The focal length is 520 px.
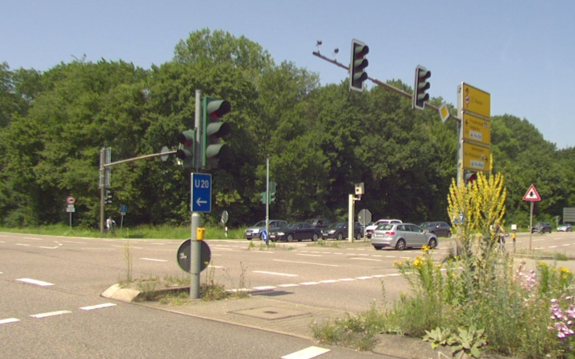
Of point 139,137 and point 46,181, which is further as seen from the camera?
point 46,181

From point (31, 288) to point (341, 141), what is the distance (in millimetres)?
48827

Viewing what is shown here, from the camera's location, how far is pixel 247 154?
50.1 m

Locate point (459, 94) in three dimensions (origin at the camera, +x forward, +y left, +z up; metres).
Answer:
(19.31, -6.41, 3.06)

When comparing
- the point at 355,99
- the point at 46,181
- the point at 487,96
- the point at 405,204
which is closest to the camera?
the point at 487,96

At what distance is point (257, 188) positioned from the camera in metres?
50.6

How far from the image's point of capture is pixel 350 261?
754 inches

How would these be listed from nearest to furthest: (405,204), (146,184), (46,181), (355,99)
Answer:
(146,184)
(46,181)
(355,99)
(405,204)

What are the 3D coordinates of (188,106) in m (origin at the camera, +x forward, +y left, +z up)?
(47.05, 8.73, 6.32)

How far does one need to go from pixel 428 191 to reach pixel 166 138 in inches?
1396

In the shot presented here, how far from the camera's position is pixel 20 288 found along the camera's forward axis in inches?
395

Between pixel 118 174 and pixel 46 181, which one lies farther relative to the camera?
pixel 46 181

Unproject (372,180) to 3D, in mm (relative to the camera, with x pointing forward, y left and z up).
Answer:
(64791, -10612, -99)

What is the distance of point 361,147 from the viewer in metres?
58.6

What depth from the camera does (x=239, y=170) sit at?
52.4 m

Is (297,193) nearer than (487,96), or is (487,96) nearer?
(487,96)

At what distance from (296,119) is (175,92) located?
11.8 metres

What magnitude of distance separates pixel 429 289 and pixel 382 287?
102 centimetres

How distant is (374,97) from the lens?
61.6 metres

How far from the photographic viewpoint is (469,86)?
19.1 meters

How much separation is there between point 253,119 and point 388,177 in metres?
18.3

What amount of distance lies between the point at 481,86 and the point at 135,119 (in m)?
36.1

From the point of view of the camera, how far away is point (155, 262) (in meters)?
16.5
